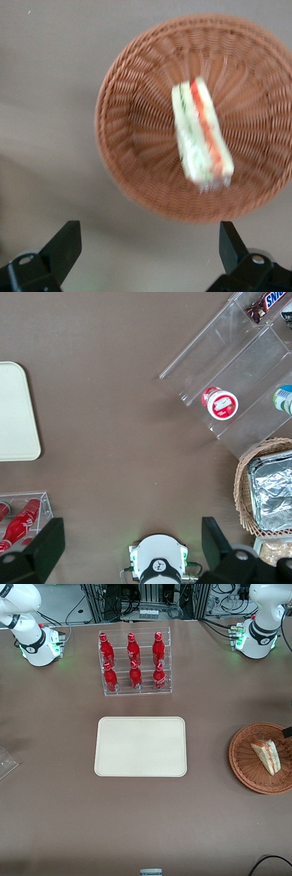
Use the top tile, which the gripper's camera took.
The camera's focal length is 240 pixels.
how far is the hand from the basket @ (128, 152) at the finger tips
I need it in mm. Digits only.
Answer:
227
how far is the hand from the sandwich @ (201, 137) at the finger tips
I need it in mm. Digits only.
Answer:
140
